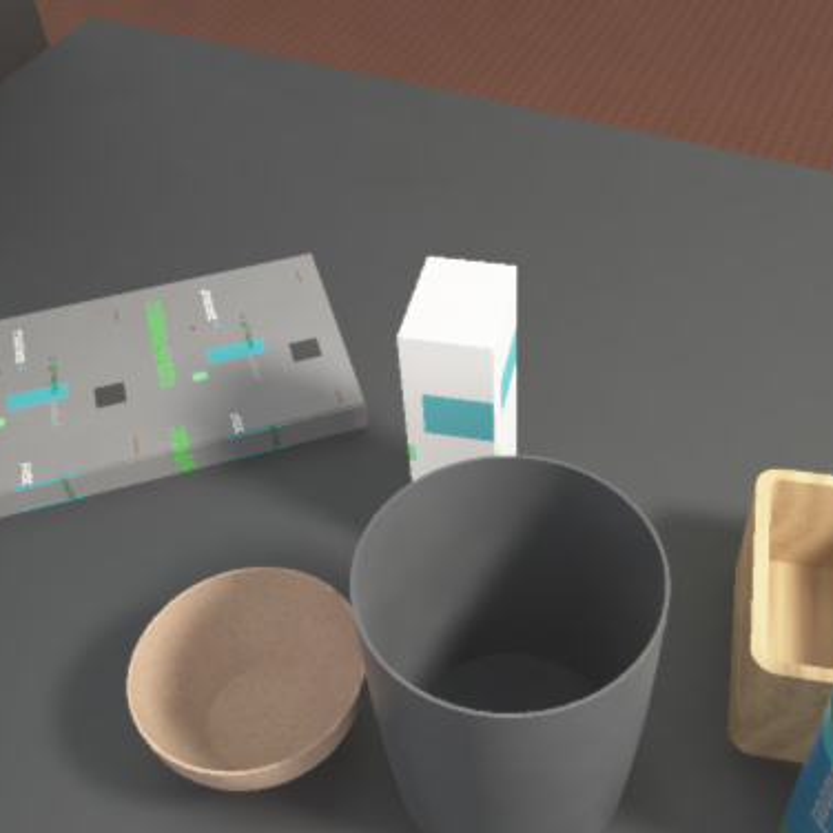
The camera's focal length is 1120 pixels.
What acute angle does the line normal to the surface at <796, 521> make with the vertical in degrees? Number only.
90

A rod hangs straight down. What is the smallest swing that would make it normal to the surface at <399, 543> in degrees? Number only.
89

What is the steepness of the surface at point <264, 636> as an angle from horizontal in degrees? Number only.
50

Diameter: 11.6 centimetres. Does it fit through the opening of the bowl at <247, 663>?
Nope

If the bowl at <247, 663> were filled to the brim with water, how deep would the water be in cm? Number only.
3.7

